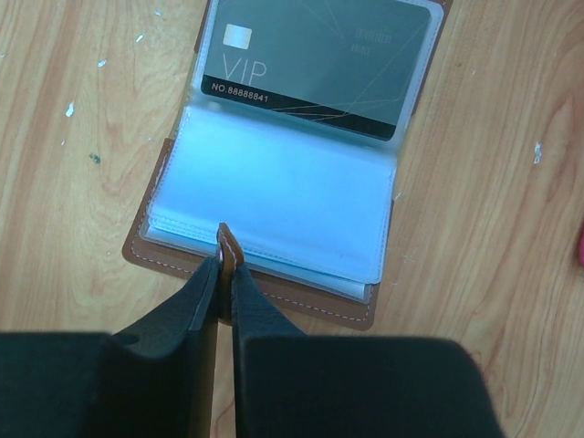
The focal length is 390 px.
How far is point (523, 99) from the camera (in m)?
0.178
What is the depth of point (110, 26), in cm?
18.0
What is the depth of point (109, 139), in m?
0.185
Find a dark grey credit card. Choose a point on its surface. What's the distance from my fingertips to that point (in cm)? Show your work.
Where the fingertips would meet: pixel (224, 268), depth: about 14.9 cm
Dark grey credit card: pixel (312, 59), depth: about 16.3 cm
Ahead = object depth - fingertip depth = 16.3 - 14.9 = 1.4 cm
Right of the fingertips: about 3.6 cm
Down from the fingertips: about -8.5 cm
Total distance = sqrt(ahead^2 + right^2 + down^2) = sqrt(1.4^2 + 3.6^2 + (-8.5)^2) = 9.3 cm
